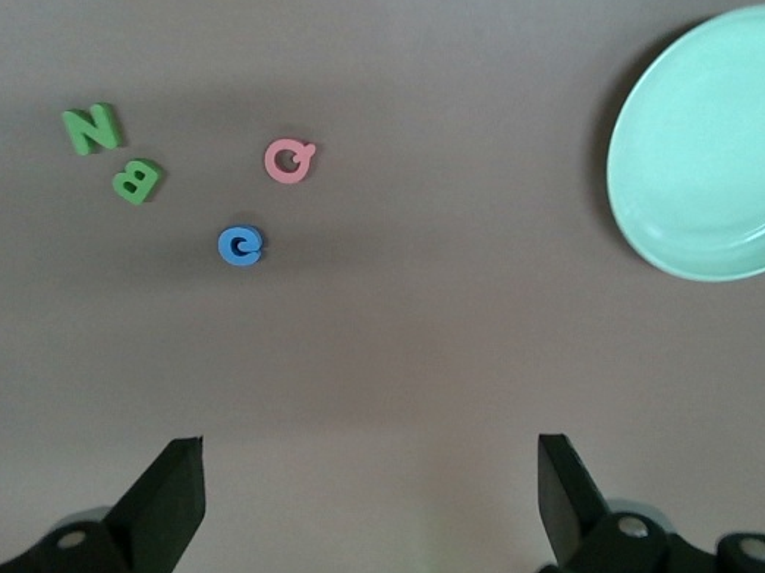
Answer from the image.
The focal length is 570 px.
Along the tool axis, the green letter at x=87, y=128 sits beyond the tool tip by 24 cm.
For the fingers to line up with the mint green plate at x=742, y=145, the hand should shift 27 cm to the right.
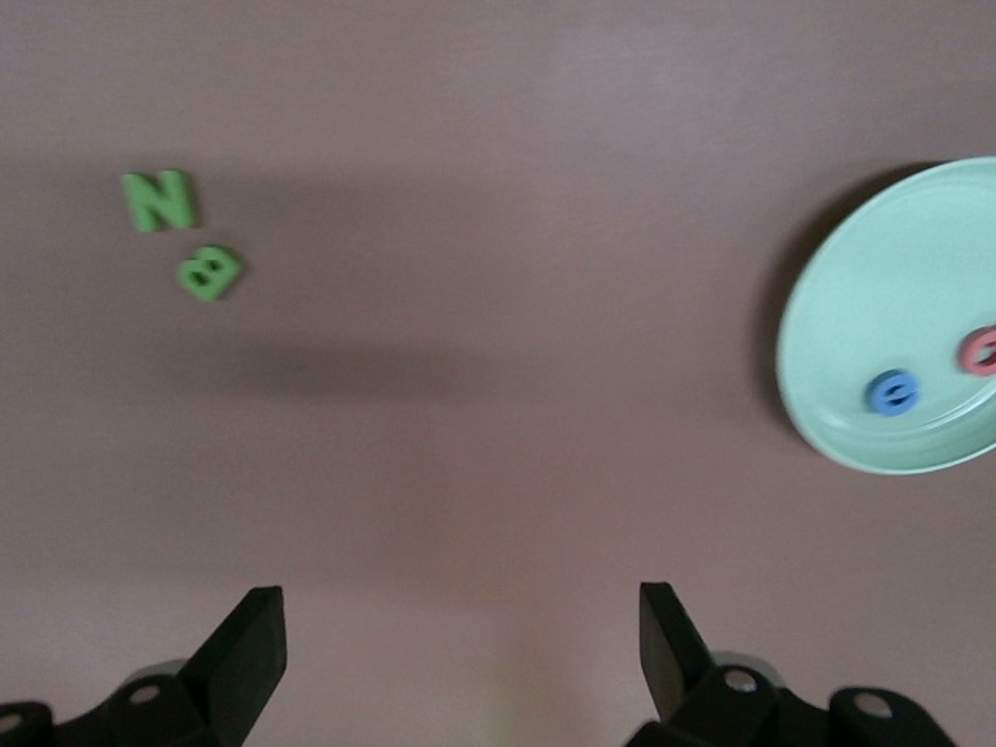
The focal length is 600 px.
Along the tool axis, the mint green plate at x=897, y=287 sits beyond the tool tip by 22 cm.
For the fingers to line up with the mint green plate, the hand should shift 26 cm to the right.
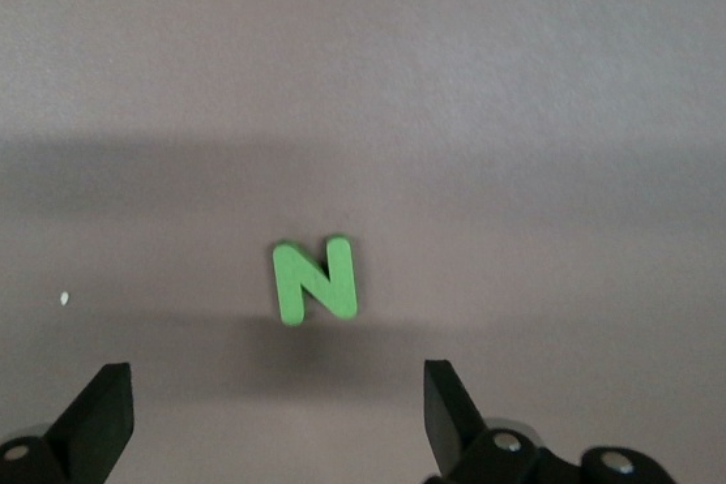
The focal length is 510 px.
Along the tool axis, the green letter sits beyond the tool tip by 3 cm.
